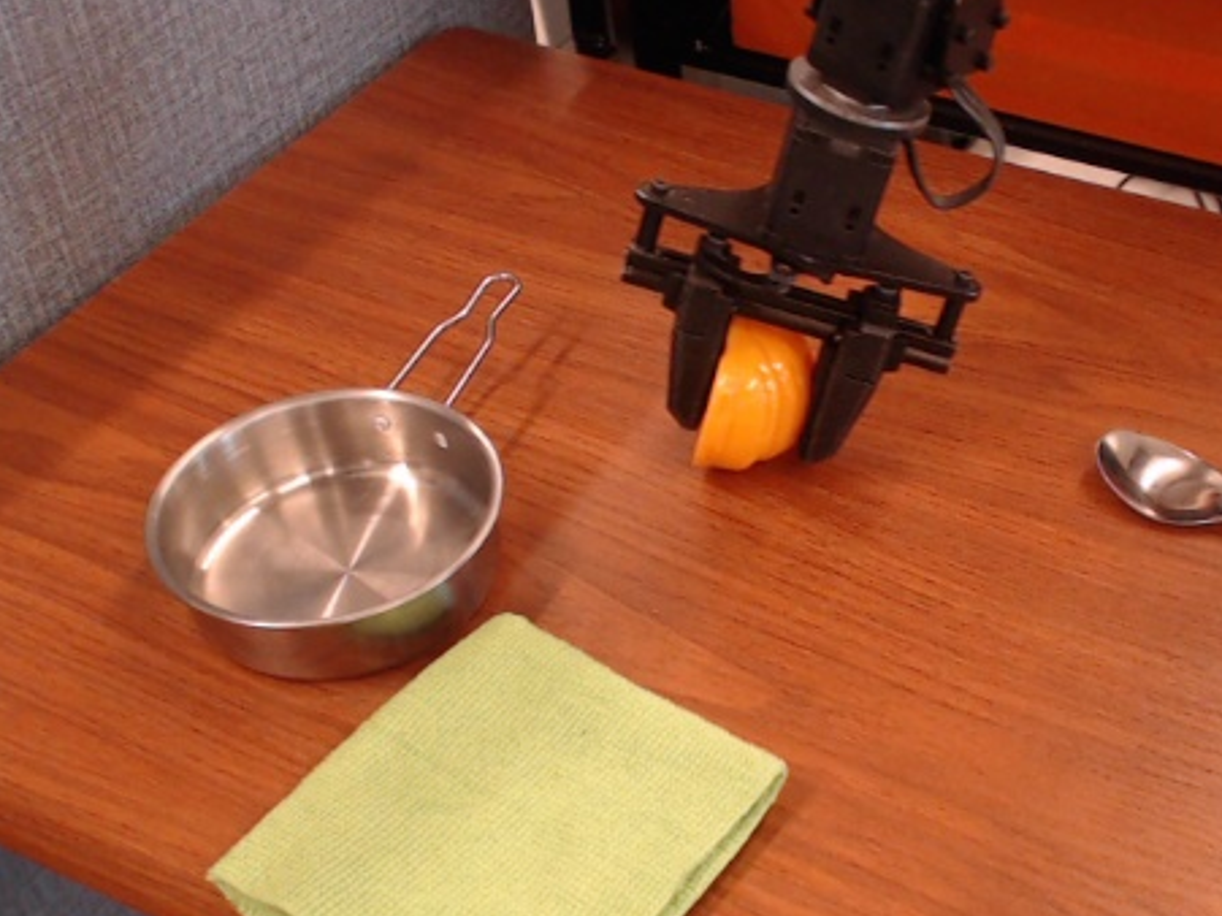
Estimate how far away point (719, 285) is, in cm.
46.8
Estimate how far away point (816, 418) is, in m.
0.507
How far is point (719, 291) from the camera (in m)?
0.468
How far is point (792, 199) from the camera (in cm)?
45.5
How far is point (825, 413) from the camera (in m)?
0.493
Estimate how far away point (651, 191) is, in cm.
46.5
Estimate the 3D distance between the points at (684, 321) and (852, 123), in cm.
7.8
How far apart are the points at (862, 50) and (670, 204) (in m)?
0.070
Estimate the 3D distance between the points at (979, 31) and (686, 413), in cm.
13.9
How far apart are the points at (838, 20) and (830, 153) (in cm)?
3.5
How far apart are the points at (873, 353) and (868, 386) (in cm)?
1.1
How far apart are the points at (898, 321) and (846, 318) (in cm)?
1.5
